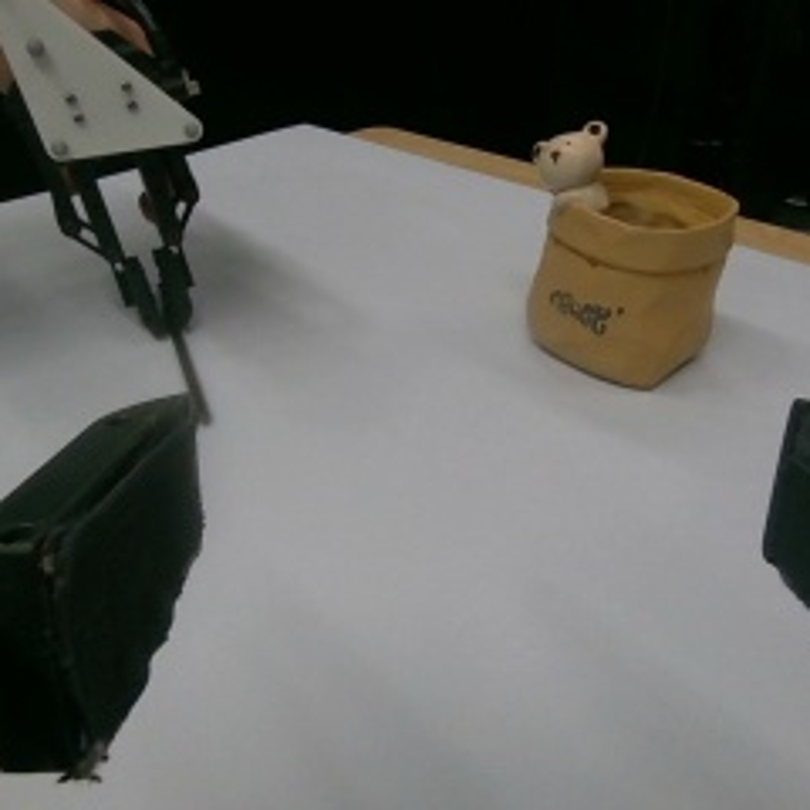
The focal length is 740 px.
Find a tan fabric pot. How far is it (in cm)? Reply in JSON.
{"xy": [632, 258], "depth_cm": 29.7}
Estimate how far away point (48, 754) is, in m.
0.07
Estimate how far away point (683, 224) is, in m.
0.34
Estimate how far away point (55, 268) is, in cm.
46.2
